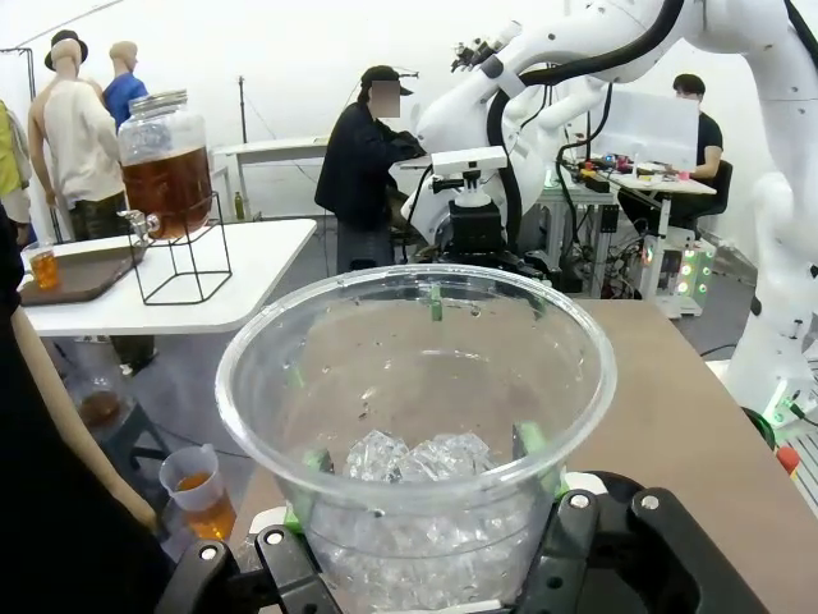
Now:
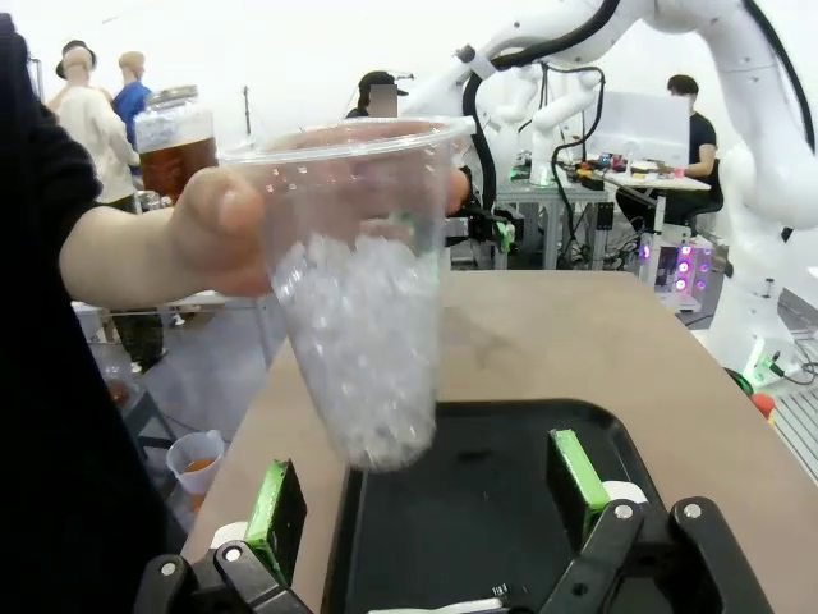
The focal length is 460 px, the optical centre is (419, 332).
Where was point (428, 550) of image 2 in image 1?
out of view
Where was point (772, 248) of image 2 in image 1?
[801, 286]
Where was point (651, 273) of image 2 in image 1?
[653, 276]
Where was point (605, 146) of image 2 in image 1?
[610, 146]
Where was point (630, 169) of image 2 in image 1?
[636, 171]
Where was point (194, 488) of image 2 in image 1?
[189, 505]
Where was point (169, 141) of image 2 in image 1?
[155, 153]
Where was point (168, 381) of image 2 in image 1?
[159, 385]
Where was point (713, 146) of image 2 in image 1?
[719, 148]
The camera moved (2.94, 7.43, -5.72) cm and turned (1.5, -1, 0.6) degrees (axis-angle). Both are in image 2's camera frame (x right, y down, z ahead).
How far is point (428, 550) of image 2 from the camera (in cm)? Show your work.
Same point in image 1: out of view, so can't triangulate
Estimated depth ≈ 32.7 cm
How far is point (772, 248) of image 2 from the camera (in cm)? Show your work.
Same point in image 1: (801, 286)
Lens distortion: too large to triangulate
Estimated depth ≈ 58.6 cm
